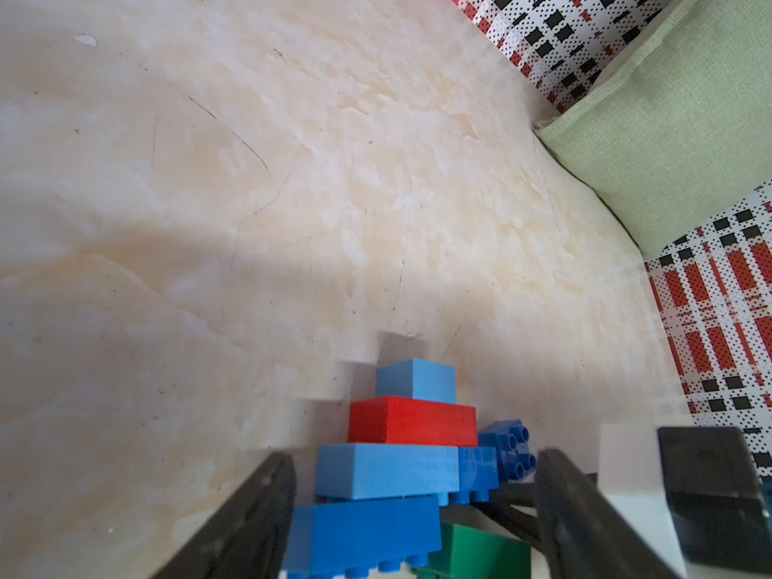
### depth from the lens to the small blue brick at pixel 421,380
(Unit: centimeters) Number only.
18.9

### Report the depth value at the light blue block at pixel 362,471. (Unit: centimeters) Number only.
15.1

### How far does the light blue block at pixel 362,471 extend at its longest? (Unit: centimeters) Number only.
7.0

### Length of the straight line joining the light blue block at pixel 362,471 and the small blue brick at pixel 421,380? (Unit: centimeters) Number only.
5.1

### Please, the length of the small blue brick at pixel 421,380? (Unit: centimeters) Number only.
4.4

